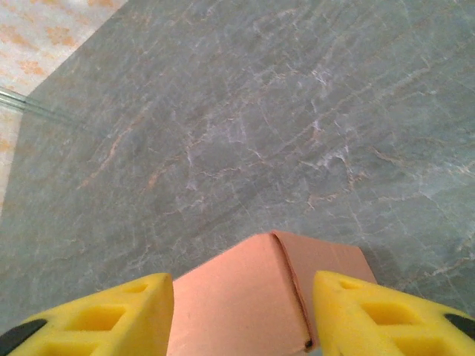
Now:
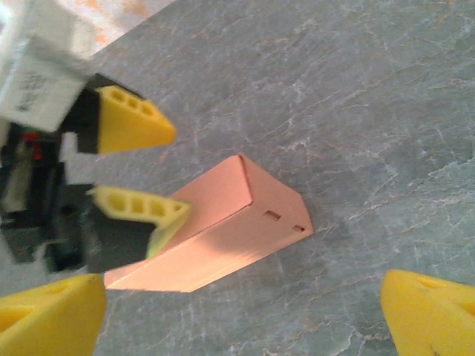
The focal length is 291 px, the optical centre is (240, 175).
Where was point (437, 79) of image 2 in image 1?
out of view
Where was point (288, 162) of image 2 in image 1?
[321, 186]
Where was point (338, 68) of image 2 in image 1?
[377, 41]
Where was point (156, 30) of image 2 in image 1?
[128, 22]
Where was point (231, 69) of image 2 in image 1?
[224, 60]
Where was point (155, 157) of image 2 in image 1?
[143, 182]
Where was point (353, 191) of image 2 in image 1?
[433, 229]
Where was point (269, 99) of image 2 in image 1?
[280, 96]
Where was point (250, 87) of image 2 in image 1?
[252, 81]
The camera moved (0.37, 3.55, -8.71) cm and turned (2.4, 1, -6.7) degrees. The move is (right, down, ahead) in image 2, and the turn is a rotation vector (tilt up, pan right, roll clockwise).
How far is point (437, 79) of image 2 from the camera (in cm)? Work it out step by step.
Same point in image 1: out of view, so can't triangulate
Depth ≈ 23.9 cm
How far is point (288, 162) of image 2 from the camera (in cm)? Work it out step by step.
Same point in image 1: (321, 186)
Lens distortion: small
Corrected for the turn = (321, 186) rotated by (-2.4, -1, 6.7) degrees = (313, 207)
Disparity in y = 207 - 162 = 45 px
Pixels from centre = 207 - 175 = 32 px
Depth = (focal length · move down - pixels from centre · move ahead) / disparity = (291 · 3.55 - 32 · (-8.71)) / 45 = (1033.05 - (-278.72)) / 45 = 1311.77 / 45 = 29.2 cm
